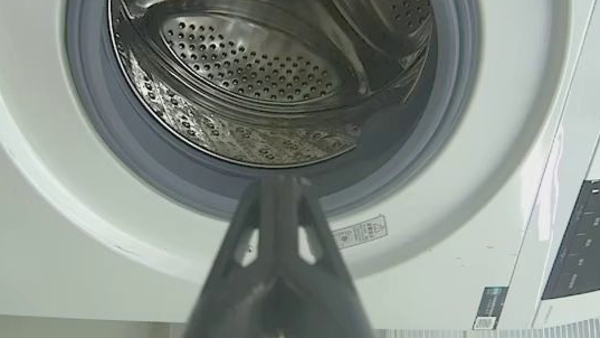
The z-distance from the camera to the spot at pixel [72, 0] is 0.438 meters.
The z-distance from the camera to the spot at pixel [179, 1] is 0.821 meters.
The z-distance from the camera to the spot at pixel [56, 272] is 0.585 meters.
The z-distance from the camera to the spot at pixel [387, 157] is 0.523 meters.
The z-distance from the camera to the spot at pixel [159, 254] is 0.579 meters.
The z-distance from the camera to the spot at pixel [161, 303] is 0.605 meters.
